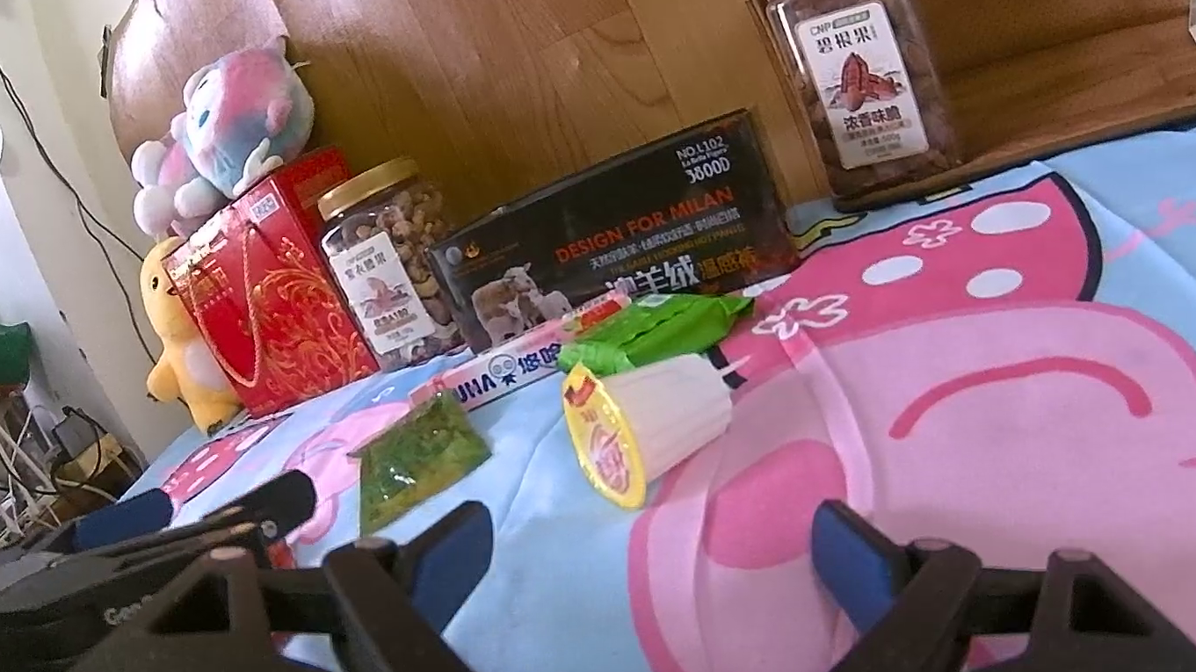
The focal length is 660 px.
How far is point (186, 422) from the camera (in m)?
0.79
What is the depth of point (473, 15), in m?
0.49
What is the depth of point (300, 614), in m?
0.08
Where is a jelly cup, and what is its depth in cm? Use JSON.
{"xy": [649, 426], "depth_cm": 19.1}
